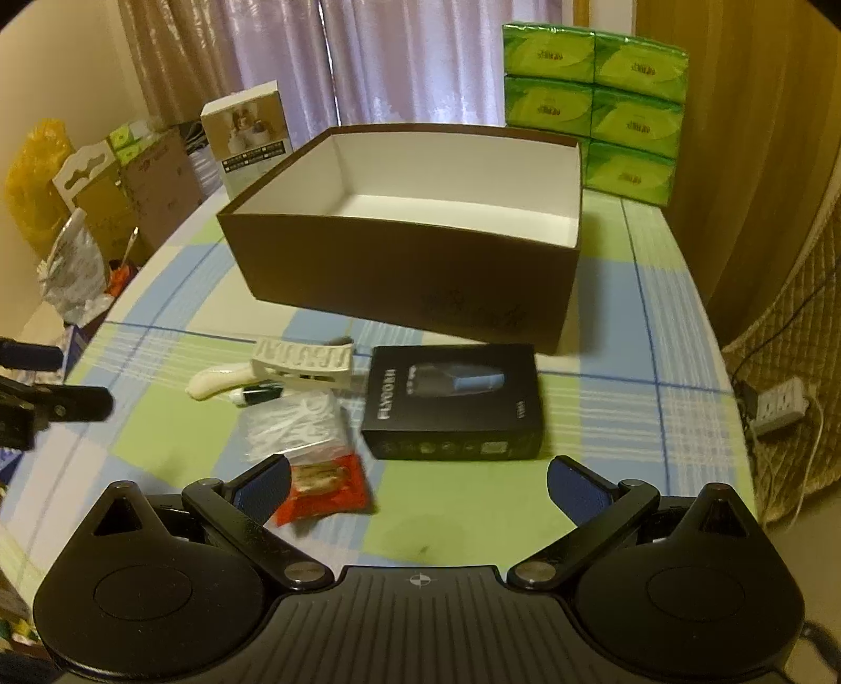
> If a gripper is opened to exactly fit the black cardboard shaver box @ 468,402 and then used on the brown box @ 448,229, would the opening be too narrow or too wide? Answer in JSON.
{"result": "too narrow"}
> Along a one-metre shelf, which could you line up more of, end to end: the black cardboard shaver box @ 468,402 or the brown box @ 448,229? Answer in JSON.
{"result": "the black cardboard shaver box"}
